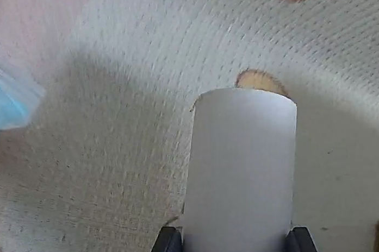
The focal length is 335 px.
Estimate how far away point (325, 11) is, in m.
0.259
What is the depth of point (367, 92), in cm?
35.2
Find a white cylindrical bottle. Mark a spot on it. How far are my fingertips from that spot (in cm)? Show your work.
Where the fingertips would meet: pixel (238, 237), depth ≈ 13.1 cm
White cylindrical bottle: pixel (241, 170), depth ≈ 11.8 cm
Forward = object depth − fingertip depth = 11.8 − 13.1 = -1.3 cm
Right of the fingertips ≈ 0.1 cm
Down from the fingertips ≈ -2.8 cm
Distance = √(forward² + right² + down²) = √((-1.3)² + 0.1² + (-2.8)²) = 3.1 cm
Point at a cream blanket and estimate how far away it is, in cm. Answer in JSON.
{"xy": [328, 34], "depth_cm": 28.6}
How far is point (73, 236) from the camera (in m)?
0.182
